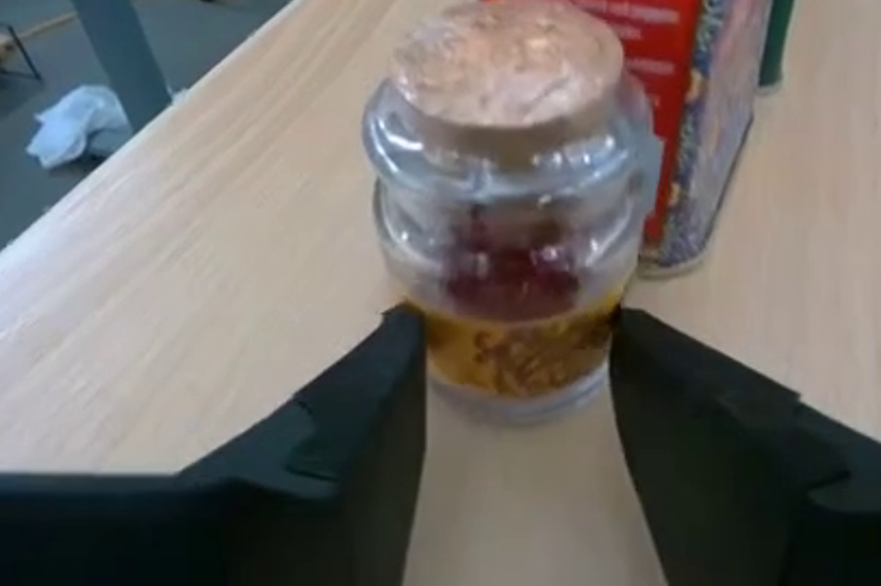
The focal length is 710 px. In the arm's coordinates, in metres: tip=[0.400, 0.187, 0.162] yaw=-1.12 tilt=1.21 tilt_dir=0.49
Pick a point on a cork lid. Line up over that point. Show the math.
Cork lid: at (508, 66)
Going straight down, the gripper lands at: (501, 350)
Offset right in the picture: about 0.003 m
Offset up in the picture: about 0.011 m
Picture right, in the arm's axes = (cos(yaw), sin(yaw)) = (cos(-1.12), sin(-1.12)) = (0.436, -0.900)
Picture up, in the arm's axes = (-sin(yaw), cos(yaw)) = (0.900, 0.436)
Move = offset right * picture right + offset up * picture up = 0.003 * (0.436, -0.900) + 0.011 * (0.900, 0.436) = (0.011, 0.002) m
New position = tip + move = (0.400, 0.187) + (0.011, 0.002) = (0.411, 0.189) m
Distance to move = sqrt(0.011^2 + 0.002^2) = 0.011 m
Lined up before the move (within 0.02 m)? 0.011 < 0.02, so yes
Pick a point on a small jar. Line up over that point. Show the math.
Small jar: at (513, 153)
Going straight down, the gripper lands at: (501, 350)
Offset right in the picture: about 0.003 m
Offset up in the picture: about 0.000 m
Picture right, in the arm's axes = (cos(yaw), sin(yaw)) = (cos(-1.12), sin(-1.12)) = (0.436, -0.900)
Picture up, in the arm's axes = (-sin(yaw), cos(yaw)) = (0.900, 0.436)
Move = offset right * picture right + offset up * picture up = 0.003 * (0.436, -0.900) + 0.000 * (0.900, 0.436) = (0.001, -0.003) m
New position = tip + move = (0.400, 0.187) + (0.001, -0.003) = (0.401, 0.184) m
Distance to move = sqrt(0.001^2 + (-0.003)^2) = 0.003 m
Lined up before the move (within 0.02 m)? 0.003 < 0.02, so yes
